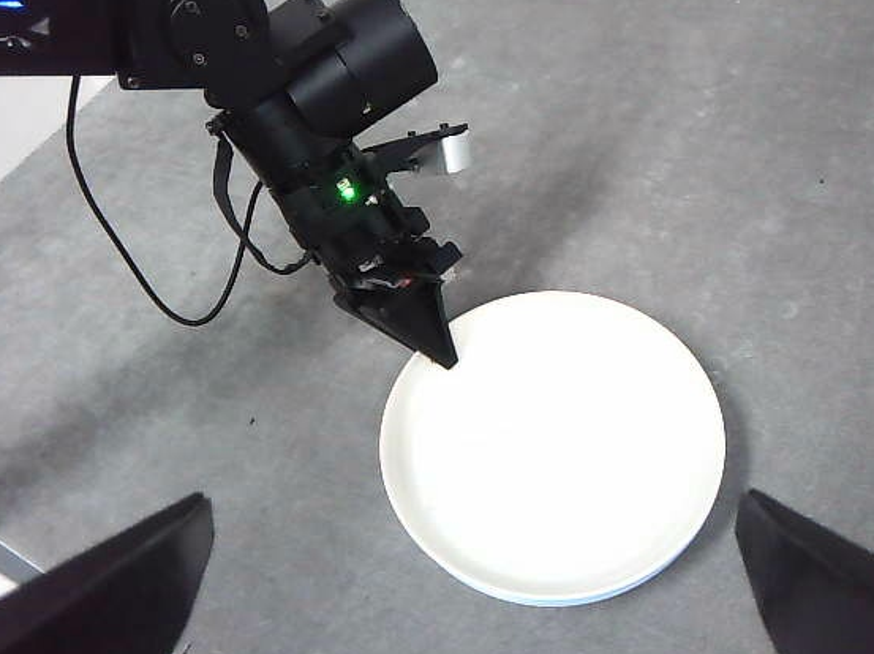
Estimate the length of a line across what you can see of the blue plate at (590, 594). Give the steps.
Actual size ≈ 20.5 cm
Edges: (430, 558), (679, 339)
Apparent size = √((679 - 430)² + (558 - 339)²) = 332 px
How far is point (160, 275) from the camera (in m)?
0.629
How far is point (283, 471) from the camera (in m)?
0.490
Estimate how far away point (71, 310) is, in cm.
62.8
